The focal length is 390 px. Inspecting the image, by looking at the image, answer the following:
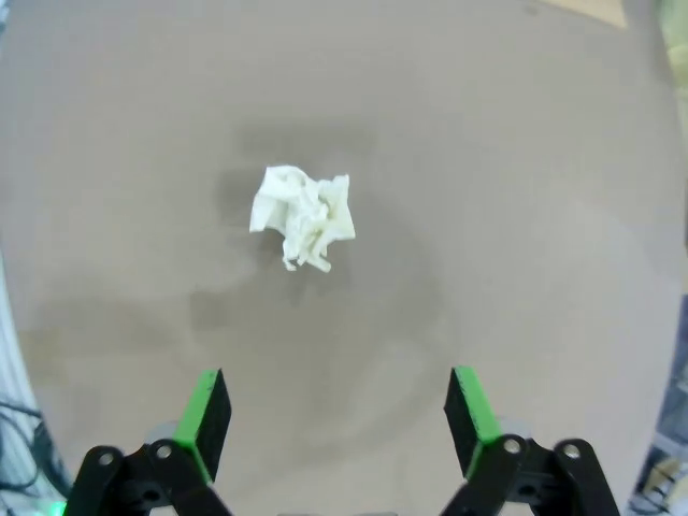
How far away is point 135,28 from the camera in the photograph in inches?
7.67

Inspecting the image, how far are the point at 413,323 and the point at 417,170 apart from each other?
3.84 inches

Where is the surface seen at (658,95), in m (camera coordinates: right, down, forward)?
(0.295, -0.163, 0.255)

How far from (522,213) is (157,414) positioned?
289mm

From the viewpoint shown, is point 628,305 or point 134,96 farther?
point 628,305

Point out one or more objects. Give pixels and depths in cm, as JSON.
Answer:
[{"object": "crumpled paper", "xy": [303, 215], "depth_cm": 20.9}]

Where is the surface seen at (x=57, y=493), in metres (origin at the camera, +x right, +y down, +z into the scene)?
(-0.407, 0.320, 0.375)

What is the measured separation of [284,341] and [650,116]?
36.5cm

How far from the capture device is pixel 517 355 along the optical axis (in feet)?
0.88

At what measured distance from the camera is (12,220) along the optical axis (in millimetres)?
201

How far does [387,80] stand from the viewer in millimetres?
224

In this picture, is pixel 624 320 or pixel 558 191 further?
pixel 624 320

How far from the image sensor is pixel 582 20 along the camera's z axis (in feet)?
0.77

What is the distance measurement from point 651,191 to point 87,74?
45.3 cm

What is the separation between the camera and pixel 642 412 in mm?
308

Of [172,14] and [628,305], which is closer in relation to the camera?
[172,14]

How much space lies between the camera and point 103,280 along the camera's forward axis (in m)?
0.22

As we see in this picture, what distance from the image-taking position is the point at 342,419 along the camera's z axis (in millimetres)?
255
